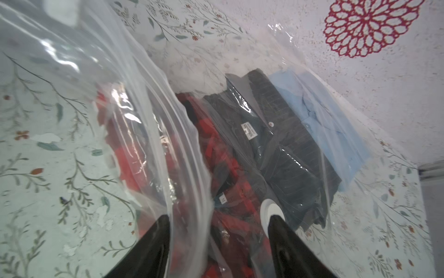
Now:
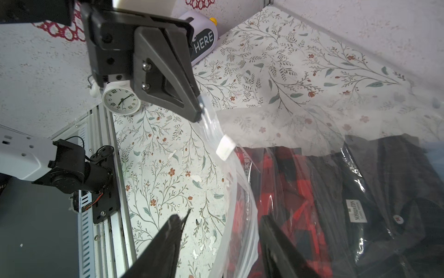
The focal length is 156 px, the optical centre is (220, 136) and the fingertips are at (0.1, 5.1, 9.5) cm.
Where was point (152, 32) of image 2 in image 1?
out of view
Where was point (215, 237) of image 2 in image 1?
[107, 205]
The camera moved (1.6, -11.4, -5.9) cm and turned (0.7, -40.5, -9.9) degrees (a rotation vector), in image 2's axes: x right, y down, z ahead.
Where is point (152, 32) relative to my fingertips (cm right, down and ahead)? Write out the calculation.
Match in image 1: out of view, so can't triangulate
Depth by eye ≈ 12.9 cm
Right of the camera ≈ -5.6 cm
Down from the camera ≈ -8.1 cm
Offset = (right, down, depth) − fingertips = (-5.6, -8.1, 12.9) − (0.1, 5.1, 9.5) = (-5.7, -13.2, 3.4) cm
Would closing now pinch that exact spot? no
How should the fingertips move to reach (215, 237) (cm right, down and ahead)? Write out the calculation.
Match in image 1: (107, 205)
Lens distortion: small, but non-square pixels can throw off triangulation
Depth by eye ≈ 31.4 cm
Right of the camera ≈ -0.8 cm
Down from the camera ≈ 18.9 cm
Offset = (right, down, depth) − fingertips = (-0.8, 18.9, 31.4) − (0.1, 5.1, 9.5) = (-0.9, 13.8, 21.9) cm
Would closing now pinch that exact spot? no
